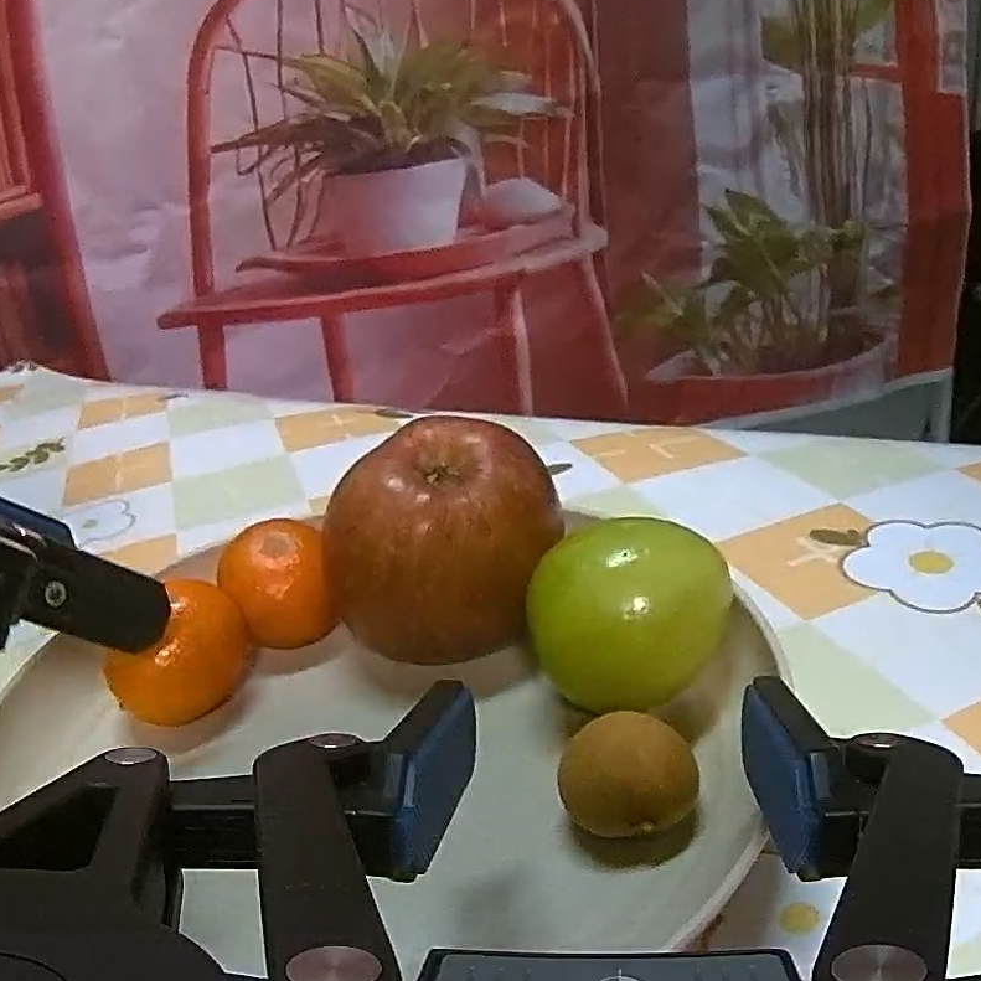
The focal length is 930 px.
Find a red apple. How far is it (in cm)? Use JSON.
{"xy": [440, 523], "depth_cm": 22.0}
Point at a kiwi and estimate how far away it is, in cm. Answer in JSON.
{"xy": [626, 775], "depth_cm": 17.7}
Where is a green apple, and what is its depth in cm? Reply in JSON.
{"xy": [634, 597], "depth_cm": 20.1}
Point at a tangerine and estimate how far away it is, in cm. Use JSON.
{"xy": [186, 675], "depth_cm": 21.5}
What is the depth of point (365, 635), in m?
0.23
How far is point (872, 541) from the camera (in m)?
0.29
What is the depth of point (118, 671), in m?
0.21
